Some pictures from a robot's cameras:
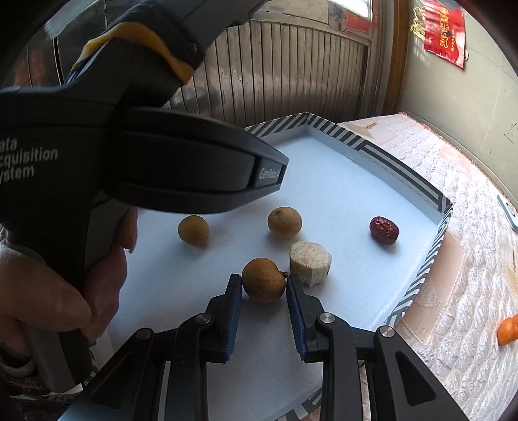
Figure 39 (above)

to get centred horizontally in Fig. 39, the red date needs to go left.
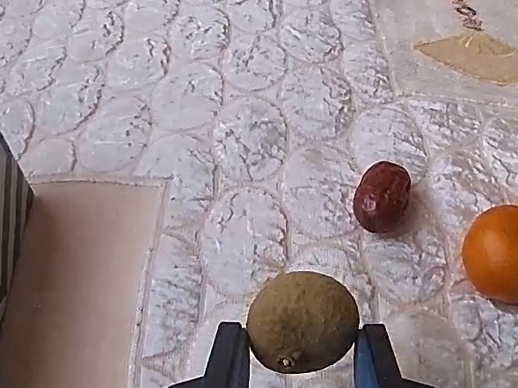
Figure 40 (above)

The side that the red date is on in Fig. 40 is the right.
